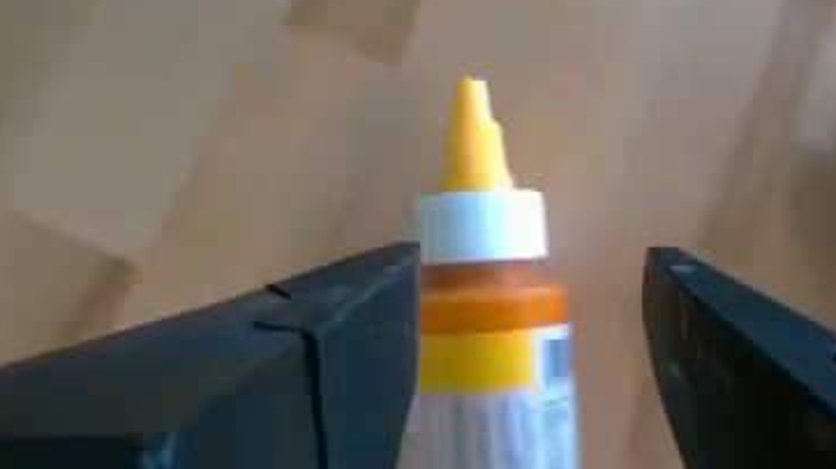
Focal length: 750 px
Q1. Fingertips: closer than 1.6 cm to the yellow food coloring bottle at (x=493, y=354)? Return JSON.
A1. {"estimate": false}

